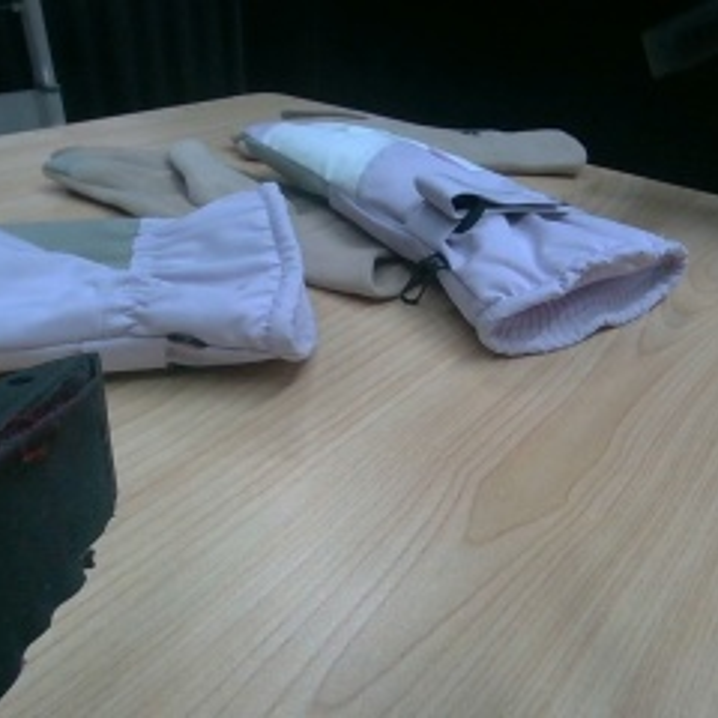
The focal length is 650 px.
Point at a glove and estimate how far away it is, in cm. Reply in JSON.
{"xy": [551, 273], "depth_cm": 24.4}
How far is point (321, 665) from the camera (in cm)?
14.0
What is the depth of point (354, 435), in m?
0.21
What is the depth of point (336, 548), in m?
0.17
